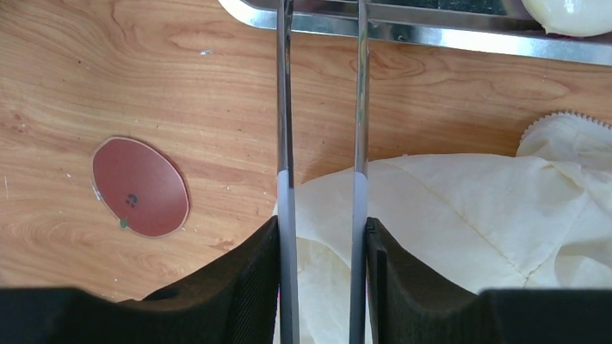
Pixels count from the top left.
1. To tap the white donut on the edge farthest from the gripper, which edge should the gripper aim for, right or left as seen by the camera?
Right
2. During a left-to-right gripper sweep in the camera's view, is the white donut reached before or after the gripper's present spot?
After
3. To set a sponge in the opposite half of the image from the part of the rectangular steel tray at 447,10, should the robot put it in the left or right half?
Left
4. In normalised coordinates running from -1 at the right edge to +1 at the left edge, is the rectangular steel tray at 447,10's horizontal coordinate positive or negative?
Negative
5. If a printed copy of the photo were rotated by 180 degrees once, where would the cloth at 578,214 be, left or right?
Left
